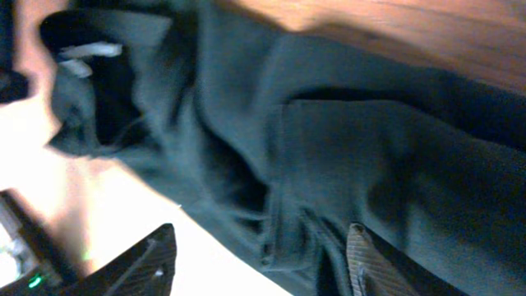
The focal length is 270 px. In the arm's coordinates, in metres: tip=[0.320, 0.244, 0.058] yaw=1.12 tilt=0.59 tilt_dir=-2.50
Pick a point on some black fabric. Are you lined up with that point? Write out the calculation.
Black fabric: at (302, 136)
Where the gripper would land: (297, 211)
Offset right in the picture: about 0.001 m
Offset up in the picture: about 0.035 m
Picture right, in the arm's axes = (cos(yaw), sin(yaw)) = (cos(1.12), sin(1.12)) = (0.436, 0.900)
Picture up, in the arm's axes = (-sin(yaw), cos(yaw)) = (-0.900, 0.436)
Move = offset right * picture right + offset up * picture up = 0.001 * (0.436, 0.900) + 0.035 * (-0.900, 0.436) = (-0.031, 0.016) m
Target = tip + move = (0.320, 0.244) + (-0.031, 0.016) = (0.289, 0.260) m
Length of the move = sqrt((-0.031)^2 + 0.016^2) = 0.035 m
Lined up (within 0.02 m)? 0.035 >= 0.02, so no
